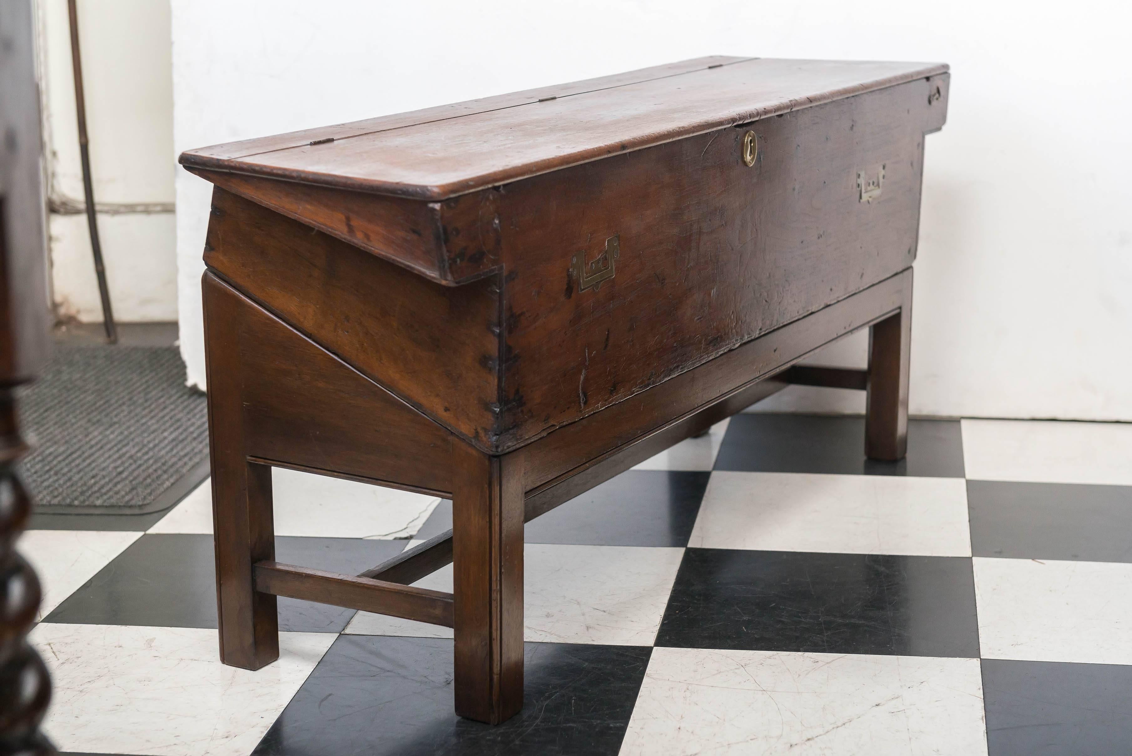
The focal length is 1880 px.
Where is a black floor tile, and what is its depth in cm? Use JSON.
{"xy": [190, 582], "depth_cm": 302.9}
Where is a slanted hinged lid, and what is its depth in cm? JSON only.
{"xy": [549, 125], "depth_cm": 266.9}
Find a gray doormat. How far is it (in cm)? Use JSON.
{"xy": [115, 431], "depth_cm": 384.2}
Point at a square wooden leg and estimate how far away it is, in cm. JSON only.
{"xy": [238, 504], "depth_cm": 263.3}
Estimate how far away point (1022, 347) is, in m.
3.912
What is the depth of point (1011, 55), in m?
3.743
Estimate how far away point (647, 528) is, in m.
3.244
